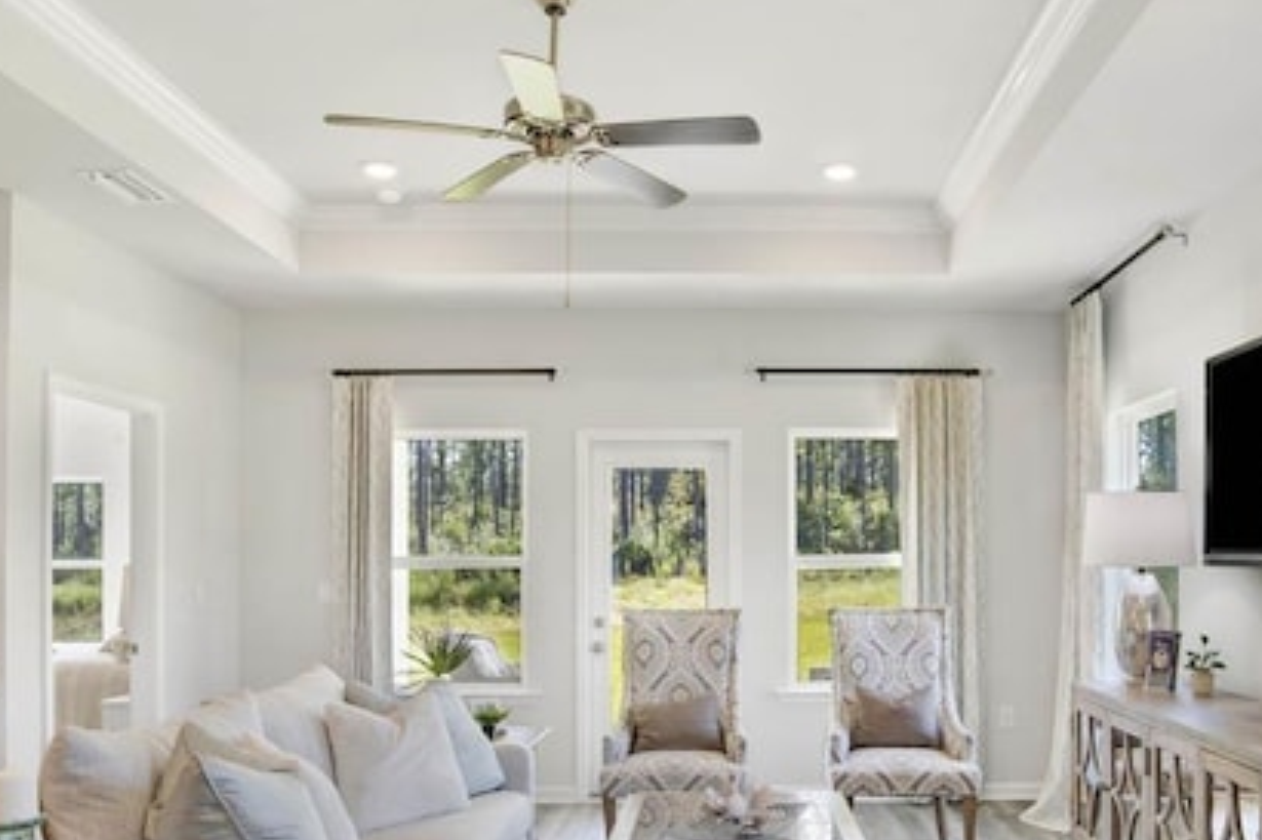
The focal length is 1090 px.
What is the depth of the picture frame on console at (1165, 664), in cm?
411.3
